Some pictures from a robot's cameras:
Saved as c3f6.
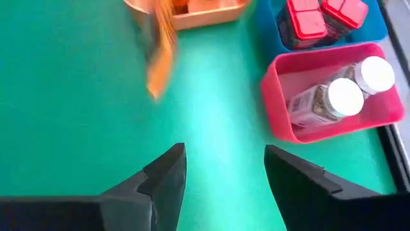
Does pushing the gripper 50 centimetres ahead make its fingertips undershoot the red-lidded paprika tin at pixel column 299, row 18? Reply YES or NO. NO.
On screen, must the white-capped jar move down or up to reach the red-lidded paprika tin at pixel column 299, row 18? up
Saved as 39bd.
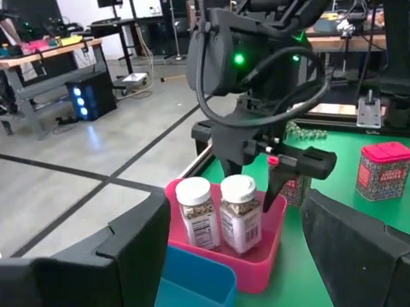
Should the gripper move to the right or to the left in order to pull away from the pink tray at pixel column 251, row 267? left
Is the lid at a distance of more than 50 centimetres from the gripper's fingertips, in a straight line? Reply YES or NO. NO.
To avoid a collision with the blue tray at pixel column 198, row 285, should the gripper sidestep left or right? right
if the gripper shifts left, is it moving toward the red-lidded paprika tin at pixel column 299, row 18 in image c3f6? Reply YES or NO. NO.
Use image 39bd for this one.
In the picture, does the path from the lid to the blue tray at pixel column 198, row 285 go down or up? down
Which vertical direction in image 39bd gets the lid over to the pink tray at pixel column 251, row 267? down
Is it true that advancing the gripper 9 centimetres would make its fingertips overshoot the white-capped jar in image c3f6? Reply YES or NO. NO.
